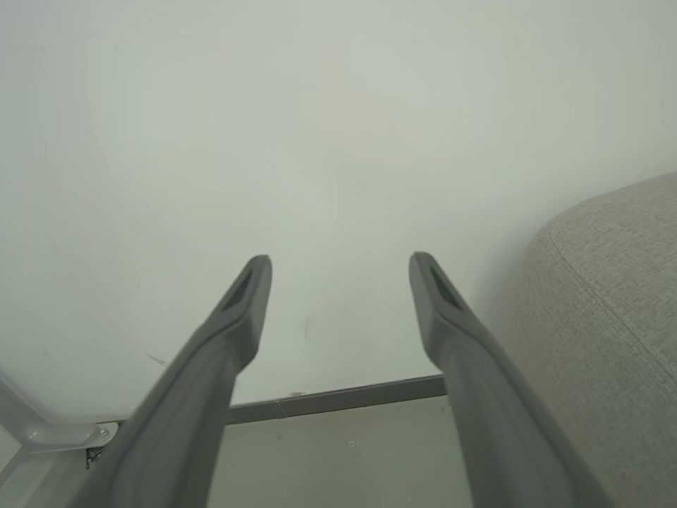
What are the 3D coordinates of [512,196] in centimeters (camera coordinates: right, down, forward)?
(18.5, -6.2, 37.9)

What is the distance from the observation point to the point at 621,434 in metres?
0.199

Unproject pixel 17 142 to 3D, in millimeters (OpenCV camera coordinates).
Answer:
(-367, -127, 369)

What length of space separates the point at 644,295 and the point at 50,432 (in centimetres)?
87.2

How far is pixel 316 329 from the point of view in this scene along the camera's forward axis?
19.79 inches

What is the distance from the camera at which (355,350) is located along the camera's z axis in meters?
0.522

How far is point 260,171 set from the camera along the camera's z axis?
1.239ft

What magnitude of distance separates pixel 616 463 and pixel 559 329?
9.0cm

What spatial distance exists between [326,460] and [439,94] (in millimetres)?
518

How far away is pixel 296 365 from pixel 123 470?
20.23 inches

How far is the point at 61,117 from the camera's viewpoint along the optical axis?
0.353 meters

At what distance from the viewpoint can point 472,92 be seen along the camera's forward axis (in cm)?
32.5

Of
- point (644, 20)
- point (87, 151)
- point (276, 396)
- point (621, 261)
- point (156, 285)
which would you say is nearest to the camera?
point (621, 261)

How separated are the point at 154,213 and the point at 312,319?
0.248 metres

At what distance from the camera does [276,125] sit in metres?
0.350

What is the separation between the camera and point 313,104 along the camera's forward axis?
0.338 m

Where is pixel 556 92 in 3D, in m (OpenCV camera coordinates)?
(0.199, -0.148, 0.321)

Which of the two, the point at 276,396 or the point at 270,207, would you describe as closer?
the point at 270,207

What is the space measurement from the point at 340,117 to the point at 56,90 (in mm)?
298

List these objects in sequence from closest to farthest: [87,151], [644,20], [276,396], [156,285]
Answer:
[644,20] < [87,151] < [156,285] < [276,396]

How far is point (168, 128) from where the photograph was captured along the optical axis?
14.01 inches

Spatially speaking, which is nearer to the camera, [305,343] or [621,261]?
[621,261]
